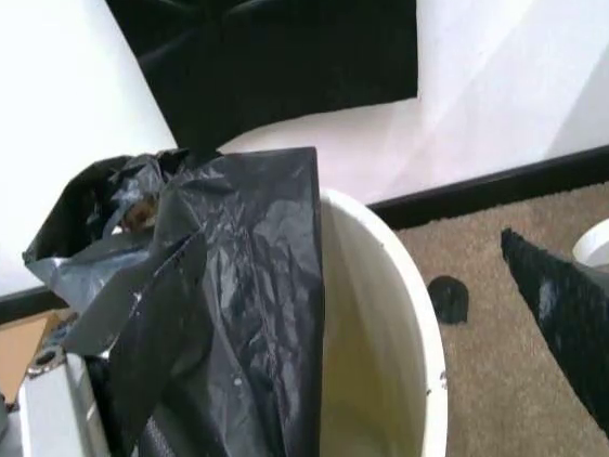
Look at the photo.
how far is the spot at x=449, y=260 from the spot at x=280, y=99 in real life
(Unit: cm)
Around 30.7 centimetres
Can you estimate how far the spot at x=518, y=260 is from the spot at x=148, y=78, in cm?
Around 40.9 centimetres
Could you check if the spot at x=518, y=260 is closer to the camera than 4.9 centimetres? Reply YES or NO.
NO
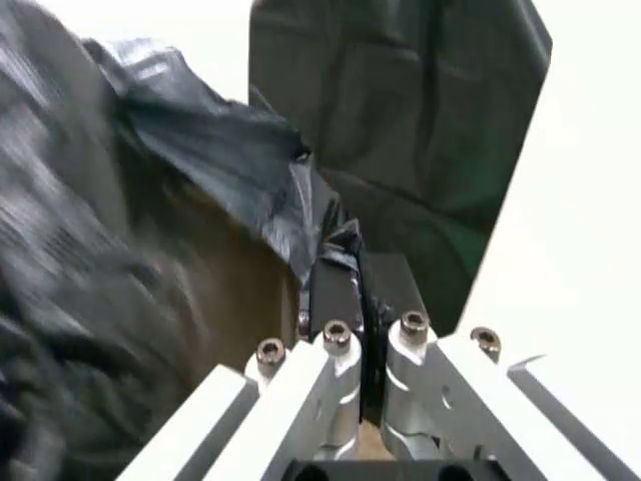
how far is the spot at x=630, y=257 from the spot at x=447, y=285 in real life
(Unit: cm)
Around 18.5 centimetres
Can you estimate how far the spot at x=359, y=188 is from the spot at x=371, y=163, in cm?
Around 2.8 centimetres
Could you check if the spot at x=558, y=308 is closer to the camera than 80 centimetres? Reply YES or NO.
YES
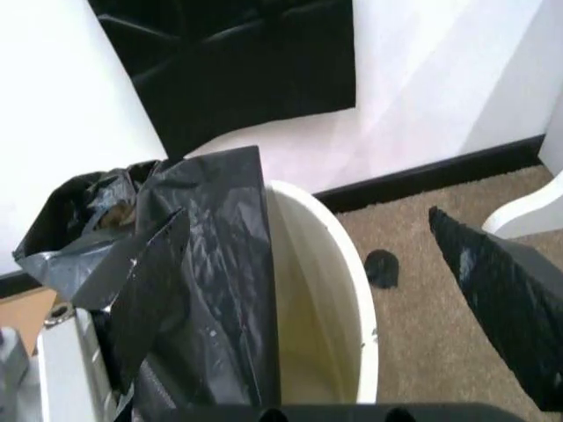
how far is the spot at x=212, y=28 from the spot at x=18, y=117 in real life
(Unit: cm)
Around 34.6 centimetres
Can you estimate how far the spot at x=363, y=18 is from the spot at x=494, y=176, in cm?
Around 36.5 centimetres
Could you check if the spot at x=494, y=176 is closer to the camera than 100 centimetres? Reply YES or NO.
YES
